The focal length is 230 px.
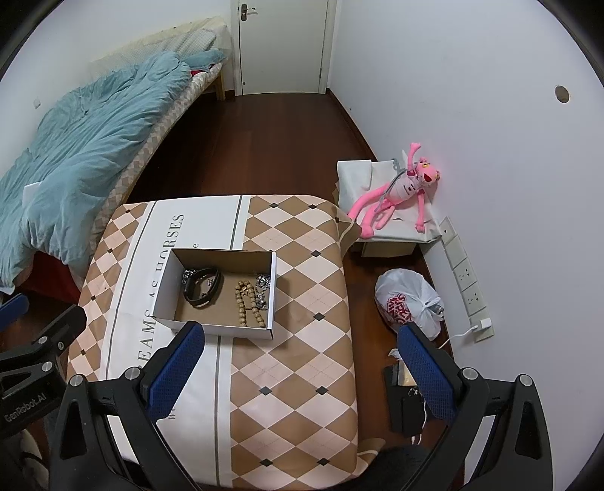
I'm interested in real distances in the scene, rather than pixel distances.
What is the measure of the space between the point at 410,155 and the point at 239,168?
36.36 inches

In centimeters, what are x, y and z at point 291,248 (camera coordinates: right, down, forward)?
(-1.6, -1.6, 43.8)

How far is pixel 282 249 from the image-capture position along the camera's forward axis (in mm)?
436

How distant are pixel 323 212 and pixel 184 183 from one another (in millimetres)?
1030

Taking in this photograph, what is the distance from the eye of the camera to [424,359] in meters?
0.079

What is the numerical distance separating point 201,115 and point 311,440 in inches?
89.50

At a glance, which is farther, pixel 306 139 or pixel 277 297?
pixel 306 139

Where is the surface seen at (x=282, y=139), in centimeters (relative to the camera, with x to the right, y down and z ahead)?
(-11.9, -79.0, 142.9)

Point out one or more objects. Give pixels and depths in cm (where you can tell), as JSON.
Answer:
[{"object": "black band bracelet", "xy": [202, 289]}, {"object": "pink plush toy", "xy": [400, 189], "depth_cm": 80.3}, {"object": "checked cloth", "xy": [295, 302], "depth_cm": 38.3}, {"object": "white plastic bag", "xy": [410, 302], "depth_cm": 67.1}, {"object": "wooden bead string", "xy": [247, 304]}, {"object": "open white cardboard box", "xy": [269, 291]}]

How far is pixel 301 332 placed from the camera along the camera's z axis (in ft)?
1.170

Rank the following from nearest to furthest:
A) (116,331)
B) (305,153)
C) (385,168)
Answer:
(116,331) → (385,168) → (305,153)

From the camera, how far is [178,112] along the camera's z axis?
896 millimetres

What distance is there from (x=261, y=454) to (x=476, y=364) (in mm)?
702

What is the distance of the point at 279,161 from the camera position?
1.300 meters

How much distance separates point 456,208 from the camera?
0.654m

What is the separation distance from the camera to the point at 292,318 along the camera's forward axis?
0.368m

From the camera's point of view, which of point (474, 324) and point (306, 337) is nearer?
point (306, 337)

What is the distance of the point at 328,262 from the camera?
16.77 inches
